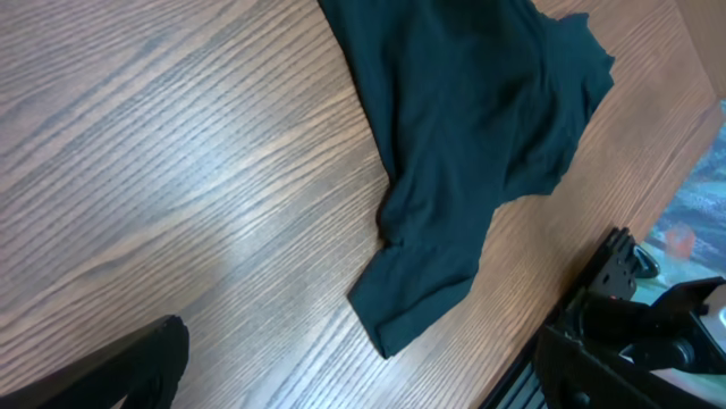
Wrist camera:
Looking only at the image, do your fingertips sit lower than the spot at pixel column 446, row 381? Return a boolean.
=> False.
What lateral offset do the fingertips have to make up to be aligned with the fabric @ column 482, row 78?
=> It comes to 0.143 meters to the right.
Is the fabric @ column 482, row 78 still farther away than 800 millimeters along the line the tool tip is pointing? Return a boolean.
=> False
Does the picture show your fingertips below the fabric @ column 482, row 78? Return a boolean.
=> True.
